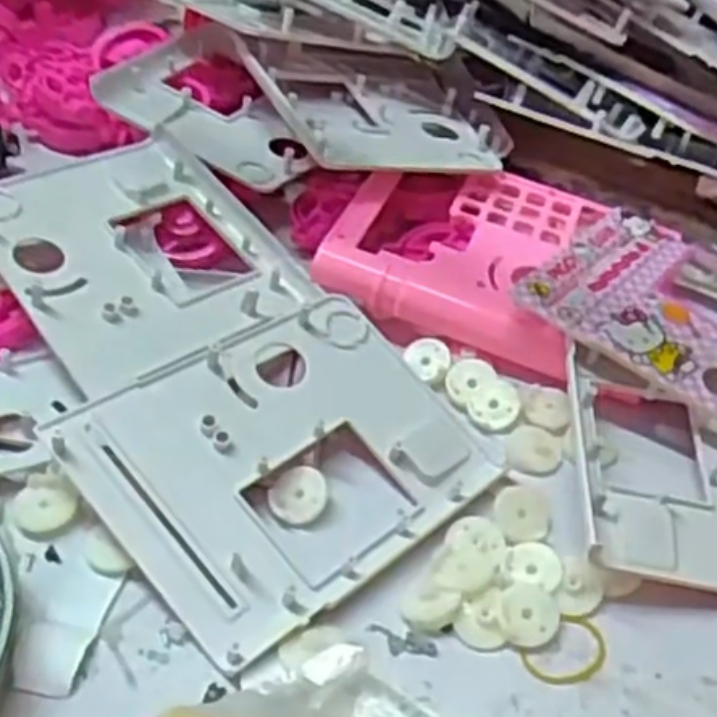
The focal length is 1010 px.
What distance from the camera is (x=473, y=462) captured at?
0.411 m

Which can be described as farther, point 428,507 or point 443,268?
point 443,268

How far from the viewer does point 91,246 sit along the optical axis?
0.461m

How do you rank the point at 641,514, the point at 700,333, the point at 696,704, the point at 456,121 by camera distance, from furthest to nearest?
1. the point at 456,121
2. the point at 700,333
3. the point at 641,514
4. the point at 696,704

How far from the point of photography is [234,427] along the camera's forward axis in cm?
39.7

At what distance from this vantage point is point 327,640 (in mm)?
348

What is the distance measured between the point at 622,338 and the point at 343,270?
0.425ft

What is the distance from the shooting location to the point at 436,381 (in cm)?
44.6

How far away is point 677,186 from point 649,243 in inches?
3.38

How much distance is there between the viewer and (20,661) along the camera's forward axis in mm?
346

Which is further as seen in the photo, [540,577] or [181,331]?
[181,331]

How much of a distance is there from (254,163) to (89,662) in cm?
27.1

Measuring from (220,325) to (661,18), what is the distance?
30.8 centimetres

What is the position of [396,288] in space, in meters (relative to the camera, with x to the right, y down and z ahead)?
(0.017, -0.032, 0.458)

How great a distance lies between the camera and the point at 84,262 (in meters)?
0.454

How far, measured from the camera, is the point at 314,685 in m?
0.329

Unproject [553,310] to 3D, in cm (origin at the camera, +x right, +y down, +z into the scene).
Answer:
(8.2, -2.0, 42.3)

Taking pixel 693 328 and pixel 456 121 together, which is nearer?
pixel 693 328

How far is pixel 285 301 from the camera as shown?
18.47 inches

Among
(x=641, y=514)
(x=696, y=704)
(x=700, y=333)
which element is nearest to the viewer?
(x=696, y=704)

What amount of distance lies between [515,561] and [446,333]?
12.3 centimetres

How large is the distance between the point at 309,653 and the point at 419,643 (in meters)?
0.040

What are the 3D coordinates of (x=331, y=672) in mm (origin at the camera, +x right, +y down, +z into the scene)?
(-9, 104, 331)
